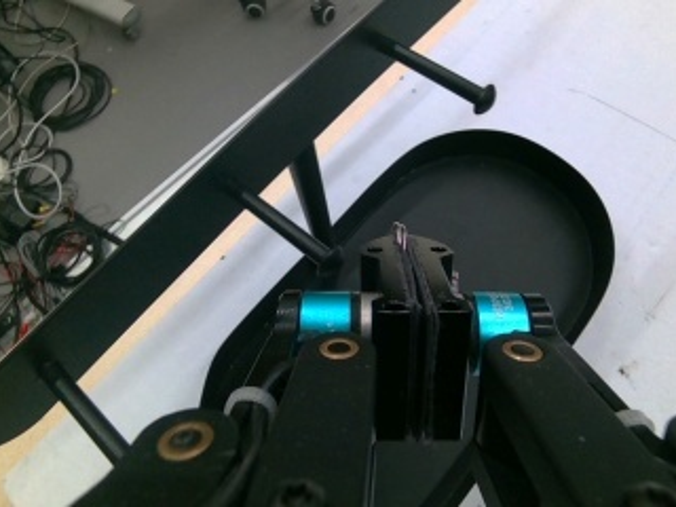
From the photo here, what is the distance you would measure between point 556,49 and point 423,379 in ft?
1.199

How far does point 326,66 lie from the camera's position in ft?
0.435

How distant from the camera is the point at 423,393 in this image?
0.086 meters

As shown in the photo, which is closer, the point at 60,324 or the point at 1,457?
the point at 60,324

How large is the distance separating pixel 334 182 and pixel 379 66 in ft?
0.619

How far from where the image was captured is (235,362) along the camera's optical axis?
0.291 m

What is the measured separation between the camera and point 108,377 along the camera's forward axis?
0.305 metres

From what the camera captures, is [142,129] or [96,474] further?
[142,129]

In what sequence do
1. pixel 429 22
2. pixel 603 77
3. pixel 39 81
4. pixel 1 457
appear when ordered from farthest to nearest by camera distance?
pixel 39 81 > pixel 603 77 > pixel 1 457 > pixel 429 22

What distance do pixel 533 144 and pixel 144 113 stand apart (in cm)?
120.2

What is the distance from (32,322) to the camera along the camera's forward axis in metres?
1.067

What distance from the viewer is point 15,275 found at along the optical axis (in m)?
1.112

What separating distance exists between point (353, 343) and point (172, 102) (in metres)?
1.342

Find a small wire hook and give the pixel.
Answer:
[400,233]

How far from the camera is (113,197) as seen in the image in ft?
3.877

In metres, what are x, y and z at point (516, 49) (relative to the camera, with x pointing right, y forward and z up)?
(0.144, 0.361, 0.164)

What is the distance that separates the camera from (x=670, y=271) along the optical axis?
28.5 centimetres

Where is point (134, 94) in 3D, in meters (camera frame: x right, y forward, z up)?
(-0.561, 1.284, 0.441)
